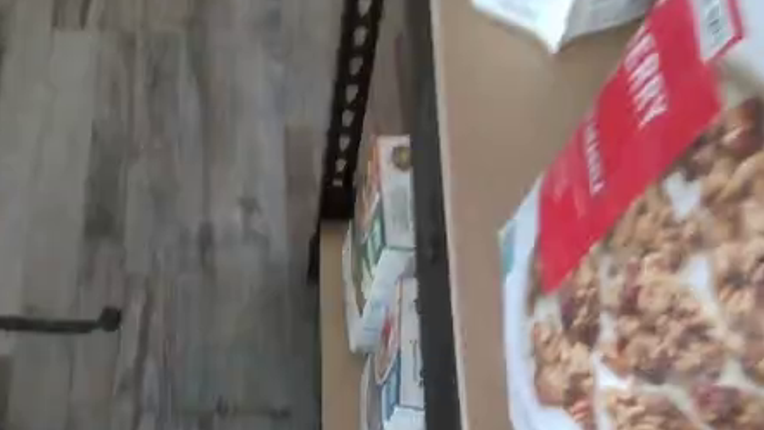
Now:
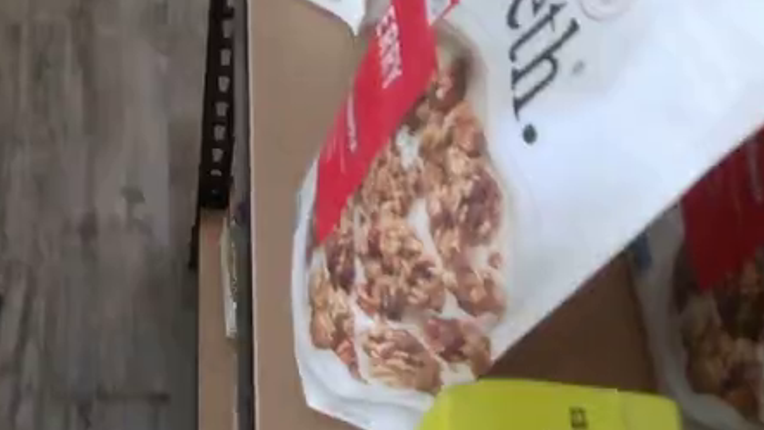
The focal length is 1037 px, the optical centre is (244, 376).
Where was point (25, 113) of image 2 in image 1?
[141, 125]
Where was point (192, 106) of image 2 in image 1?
[310, 113]
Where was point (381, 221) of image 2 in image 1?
[641, 275]
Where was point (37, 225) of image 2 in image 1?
[154, 238]
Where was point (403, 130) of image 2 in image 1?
[675, 176]
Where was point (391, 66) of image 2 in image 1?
[651, 102]
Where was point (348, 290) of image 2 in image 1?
[590, 347]
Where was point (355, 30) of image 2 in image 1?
[553, 48]
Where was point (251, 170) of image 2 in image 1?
[446, 204]
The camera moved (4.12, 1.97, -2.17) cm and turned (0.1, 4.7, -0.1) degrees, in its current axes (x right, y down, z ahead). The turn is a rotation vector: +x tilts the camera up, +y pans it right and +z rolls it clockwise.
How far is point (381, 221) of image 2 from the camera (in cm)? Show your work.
In image 1: (641, 275)
Lens distortion: small
Without the rotation = (641, 275) rotated by (-0.1, -4.7, 0.1) degrees = (546, 280)
Shift in x = 546 - 381 = 165 px
Pixels from centre = 546 - 244 = 302 px
Depth = (focal length * move right - pixels from centre * move ahead) / shift = (1037 * 4.12 - 302 * (-2.17)) / 165 = (4272.44 - (-655.34)) / 165 = 4927.78 / 165 = 29.9 cm
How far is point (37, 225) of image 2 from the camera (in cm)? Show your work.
In image 1: (154, 238)
Lens distortion: small
Without the rotation = (154, 238) rotated by (-0.1, -4.7, 0.1) degrees = (68, 238)
Shift in x = 68 - 37 = 31 px
Pixels from centre = 68 - 244 = -176 px
Depth = (focal length * move right - pixels from centre * move ahead) / shift = (1037 * 4.12 - (-176) * (-2.17)) / 31 = (4272.44 - 381.92) / 31 = 3890.52 / 31 = 125.5 cm
